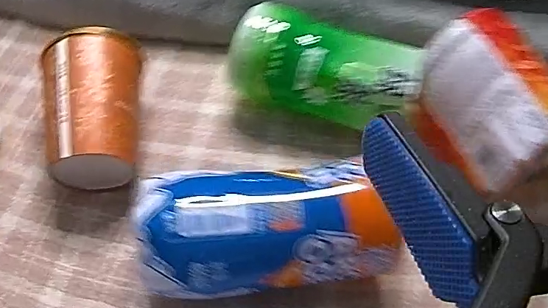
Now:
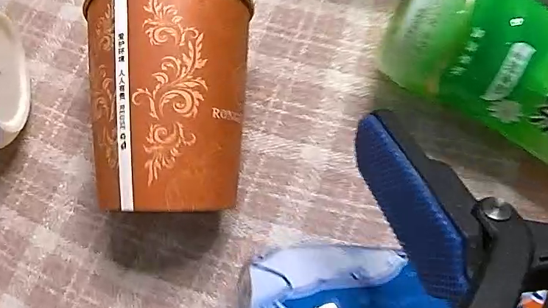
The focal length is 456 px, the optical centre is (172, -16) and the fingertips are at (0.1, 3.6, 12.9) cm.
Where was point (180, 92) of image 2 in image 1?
[98, 89]
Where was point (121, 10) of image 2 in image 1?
[62, 51]
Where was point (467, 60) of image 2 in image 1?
[274, 65]
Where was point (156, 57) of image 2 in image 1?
[84, 71]
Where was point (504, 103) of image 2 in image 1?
[312, 90]
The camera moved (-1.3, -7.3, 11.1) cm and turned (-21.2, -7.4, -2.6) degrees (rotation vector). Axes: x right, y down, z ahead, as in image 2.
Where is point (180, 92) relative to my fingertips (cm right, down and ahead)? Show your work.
In image 1: (98, 89)
Lens distortion: small
With the camera's turn undone = (98, 89) rotated by (21.2, 7.4, 2.6) degrees = (158, -84)
Parallax in y = -84 - 92 = -176 px
Pixels from centre = -84 - (-16) = -68 px
Depth = (focal length * move down - pixels from centre * move ahead) / parallax = (456 * (-7.3) - (-68) * 11.1) / (-176) = (-3328.8 - (-754.8)) / (-176) = -2574 / (-176) = 14.6 cm
Right of the camera = (x - centre x) * depth / focal length = (180 - 172) * 14.6 / 456 = 0.3 cm
Down from the camera = (y - centre y) * depth / focal length = (92 - (-16)) * 14.6 / 456 = 3.5 cm
From the fingertips = (right, down, depth) - fingertips = (0.3, 3.5, 14.6) - (0.1, 3.6, 12.9) = (0.2, -0.1, 1.7) cm
Between the fingers? no
